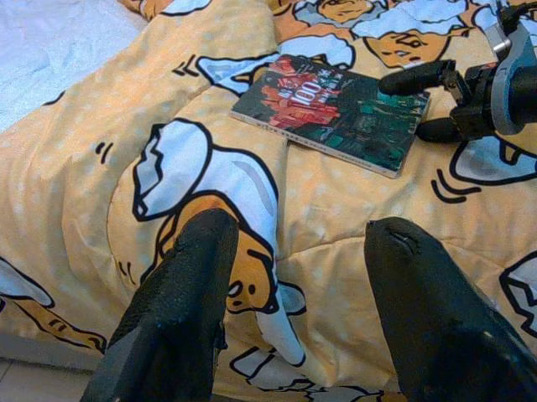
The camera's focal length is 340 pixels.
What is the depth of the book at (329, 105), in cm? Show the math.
Physical size ≈ 20.7 cm
Endpoints: (258, 79), (413, 137)
Size in pixels = sqrt((413 - 258)^2 + (137 - 79)^2) = 165 px
Distance = focal length * physical size / size in pixels = 340 * 20.7 / 165 = 42.7 cm
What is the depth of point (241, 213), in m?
0.333
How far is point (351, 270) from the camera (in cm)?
34.5
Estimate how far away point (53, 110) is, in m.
0.452
